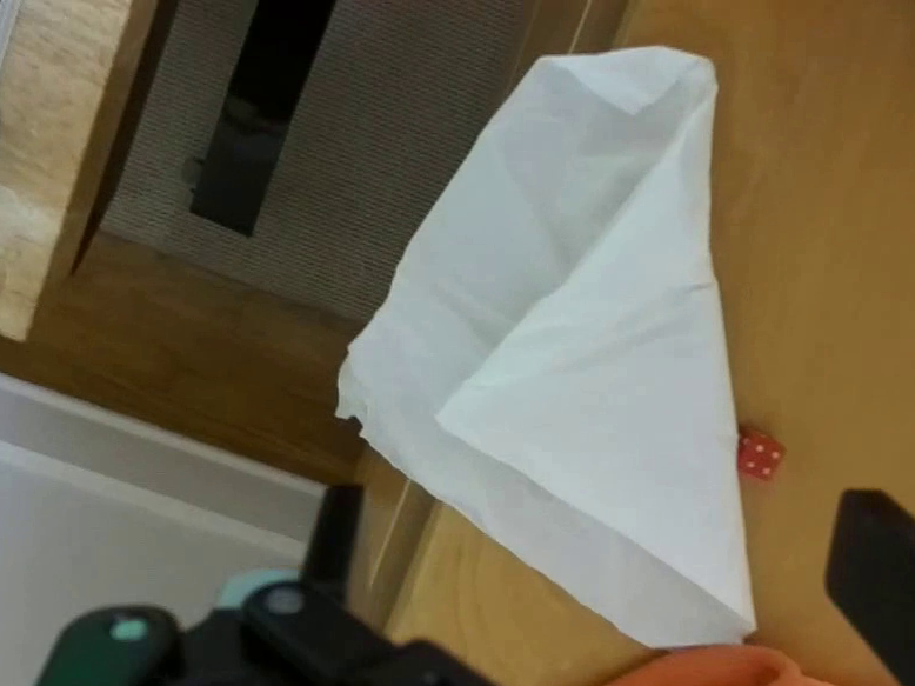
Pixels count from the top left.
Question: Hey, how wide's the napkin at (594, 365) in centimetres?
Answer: 14.4

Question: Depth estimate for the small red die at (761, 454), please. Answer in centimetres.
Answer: 33.5

